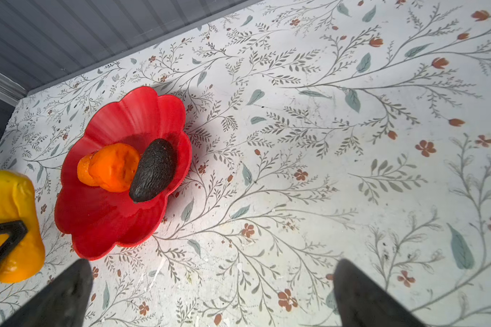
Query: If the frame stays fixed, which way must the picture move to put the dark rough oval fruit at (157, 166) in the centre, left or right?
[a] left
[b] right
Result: b
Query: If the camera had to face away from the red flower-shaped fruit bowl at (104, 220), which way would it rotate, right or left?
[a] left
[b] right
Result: b
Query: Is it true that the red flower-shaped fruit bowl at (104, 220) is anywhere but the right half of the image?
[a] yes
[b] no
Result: a
